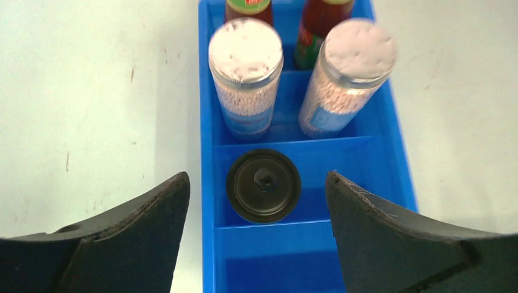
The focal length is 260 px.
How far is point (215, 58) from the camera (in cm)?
19.8
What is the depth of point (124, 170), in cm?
32.8
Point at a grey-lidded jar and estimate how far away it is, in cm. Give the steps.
Pixel: (245, 46)
Opposite edges: (213, 79), (278, 79)
Apparent size = 278 - 213 = 65 px
Actual size ≈ 5.2 cm
Distance from the camera = focal length * actual size / apparent size = 260 * 5.2 / 65 = 20.8 cm
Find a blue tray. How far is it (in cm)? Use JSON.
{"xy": [277, 257], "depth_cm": 30.2}
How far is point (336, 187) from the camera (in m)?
0.128
